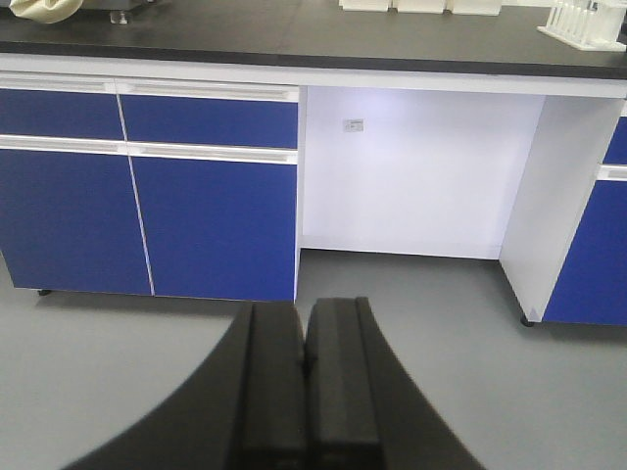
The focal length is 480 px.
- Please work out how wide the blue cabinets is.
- 0.370 meters.
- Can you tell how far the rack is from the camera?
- 1.063 meters.
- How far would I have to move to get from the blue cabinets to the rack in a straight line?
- 0.916 meters.
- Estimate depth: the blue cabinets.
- 1.145 meters.
